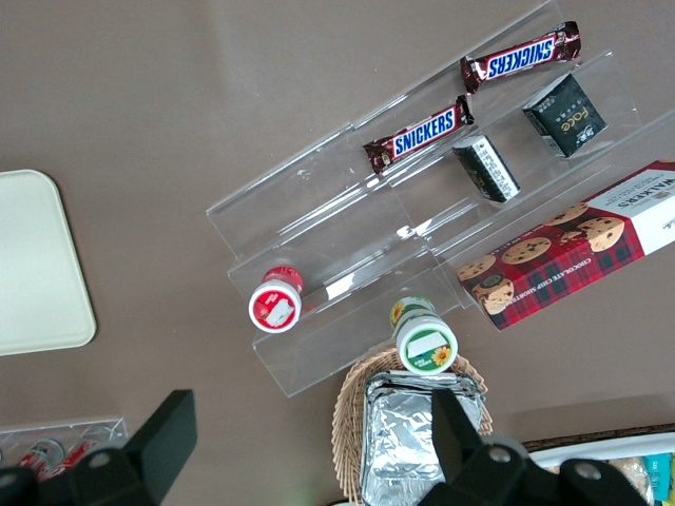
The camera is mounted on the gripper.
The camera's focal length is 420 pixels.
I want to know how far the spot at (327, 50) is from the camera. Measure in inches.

The camera is 20.8 inches from the spot at (327, 50).

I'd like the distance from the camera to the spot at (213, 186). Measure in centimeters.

Around 56.3 centimeters.

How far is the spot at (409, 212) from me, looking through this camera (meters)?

I'd say 0.580 meters.

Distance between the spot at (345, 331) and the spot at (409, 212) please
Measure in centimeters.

Just about 19.3 centimeters.

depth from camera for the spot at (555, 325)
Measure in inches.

24.3 inches from the camera.

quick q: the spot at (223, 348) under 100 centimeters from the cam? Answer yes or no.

yes

